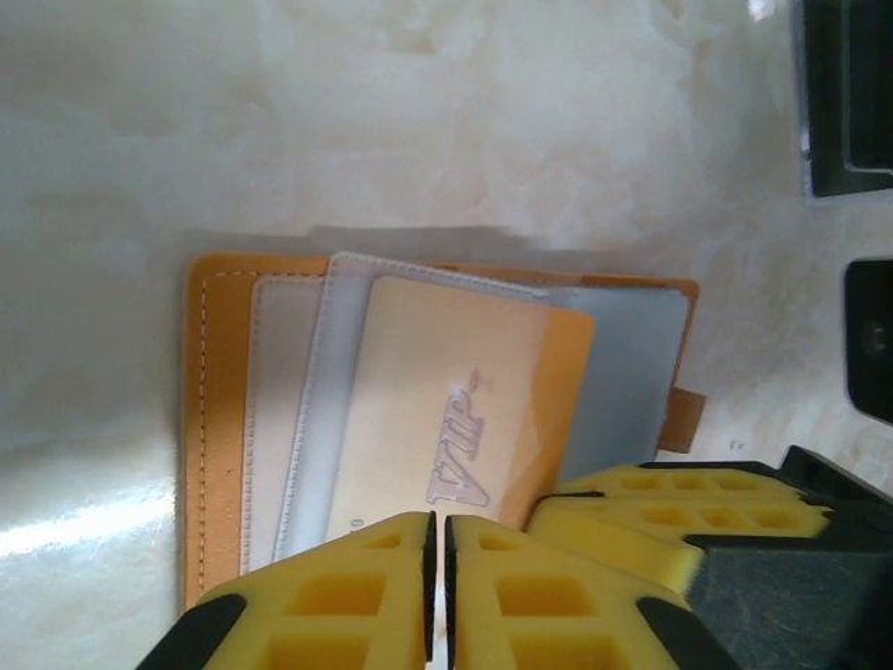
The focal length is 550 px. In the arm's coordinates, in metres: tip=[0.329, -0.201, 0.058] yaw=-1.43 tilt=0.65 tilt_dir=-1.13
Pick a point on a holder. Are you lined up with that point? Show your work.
Holder: at (216, 420)
Where the gripper would land if it went straight down: (345, 457)
Gap right in the image: about -0.025 m
Gap up in the image: about 0.013 m
Image right, in the arm's axes = (cos(yaw), sin(yaw)) = (cos(-1.43), sin(-1.43)) = (0.140, -0.990)
Image up, in the arm's axes = (-sin(yaw), cos(yaw)) = (0.990, 0.140)
Move = gap right * image right + gap up * image up = -0.025 * (0.140, -0.990) + 0.013 * (0.990, 0.140) = (0.009, 0.027) m
Target = tip + move = (0.329, -0.201) + (0.009, 0.027) = (0.338, -0.174) m
Length of the move = sqrt(0.009^2 + 0.027^2) = 0.028 m
Lined up (within 0.02 m)? 0.028 >= 0.02, so no
